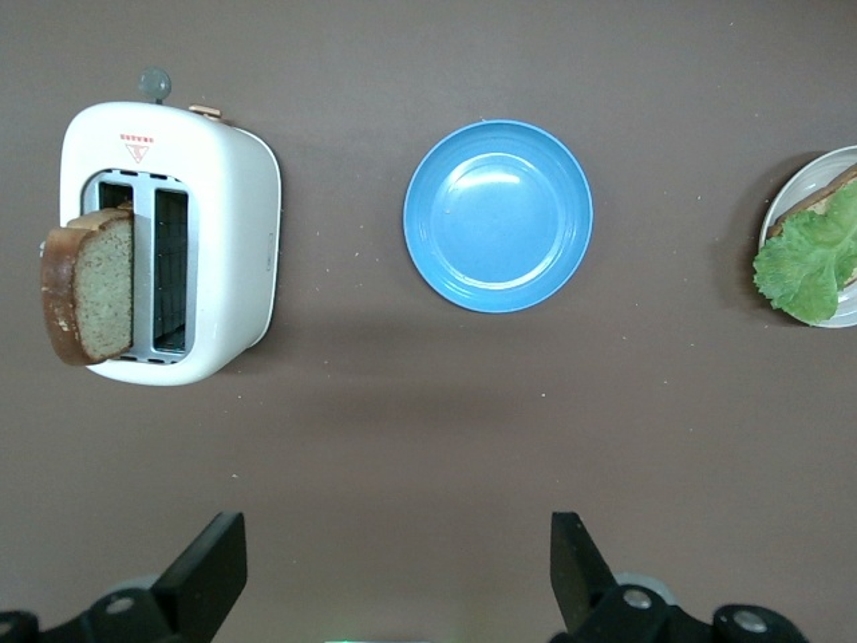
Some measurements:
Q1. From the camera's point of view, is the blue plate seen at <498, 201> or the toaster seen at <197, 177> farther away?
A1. The blue plate

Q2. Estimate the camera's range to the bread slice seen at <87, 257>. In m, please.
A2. Around 0.346 m

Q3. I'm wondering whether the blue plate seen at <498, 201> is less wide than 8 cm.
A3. Nope

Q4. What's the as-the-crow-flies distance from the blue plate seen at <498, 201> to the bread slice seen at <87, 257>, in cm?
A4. Around 37.8 cm

